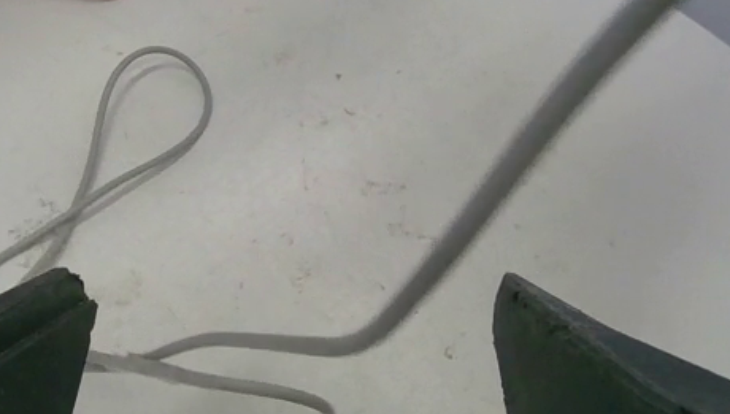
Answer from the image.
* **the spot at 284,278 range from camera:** 33.8 centimeters
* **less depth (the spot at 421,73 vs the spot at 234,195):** the spot at 234,195
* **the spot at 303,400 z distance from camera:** 30.6 centimeters
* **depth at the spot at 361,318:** 33.8 centimeters
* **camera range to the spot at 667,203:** 45.0 centimeters
